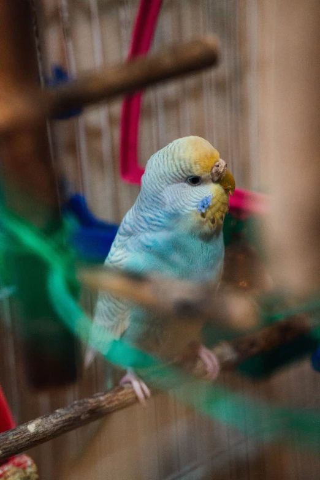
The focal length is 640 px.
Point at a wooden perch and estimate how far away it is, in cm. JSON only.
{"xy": [177, 297], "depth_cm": 25.8}
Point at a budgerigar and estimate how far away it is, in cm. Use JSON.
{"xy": [170, 244], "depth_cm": 30.3}
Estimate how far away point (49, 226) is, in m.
0.31
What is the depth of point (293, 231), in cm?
35.6
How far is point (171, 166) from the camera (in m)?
0.29
